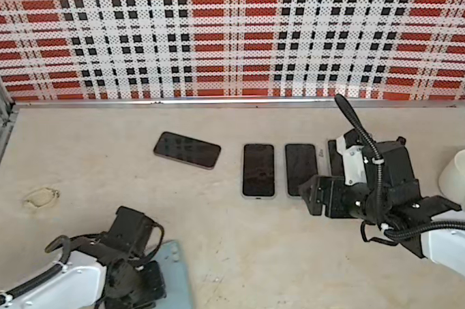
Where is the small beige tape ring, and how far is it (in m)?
(43, 197), 1.056 m
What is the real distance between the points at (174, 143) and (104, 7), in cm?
33.0
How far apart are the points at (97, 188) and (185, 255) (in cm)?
26.7
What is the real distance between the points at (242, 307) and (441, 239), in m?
0.419
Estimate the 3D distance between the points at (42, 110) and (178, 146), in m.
0.393
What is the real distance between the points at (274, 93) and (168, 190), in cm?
39.3
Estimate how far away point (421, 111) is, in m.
1.239
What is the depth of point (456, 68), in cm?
119.7
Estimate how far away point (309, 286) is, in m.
0.936
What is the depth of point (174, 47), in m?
1.171
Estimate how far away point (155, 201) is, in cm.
105.1
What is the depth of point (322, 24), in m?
1.126
